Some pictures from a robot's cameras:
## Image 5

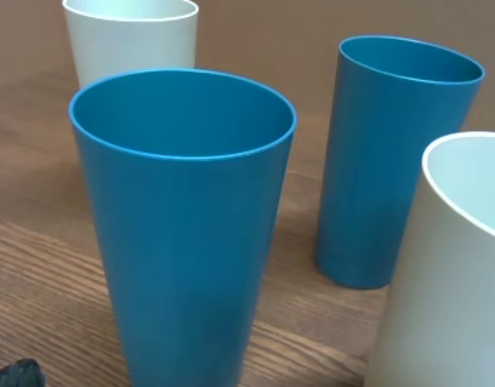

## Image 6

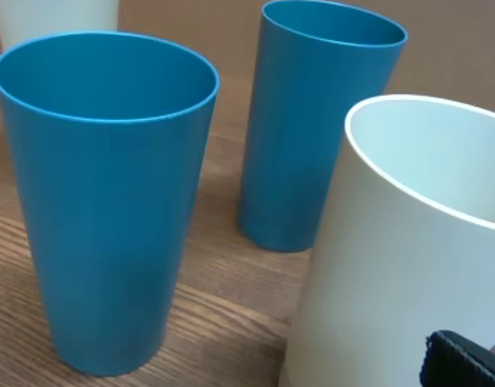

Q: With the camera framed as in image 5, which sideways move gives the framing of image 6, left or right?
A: right
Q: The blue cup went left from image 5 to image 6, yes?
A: yes
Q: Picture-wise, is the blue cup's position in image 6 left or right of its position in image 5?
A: left
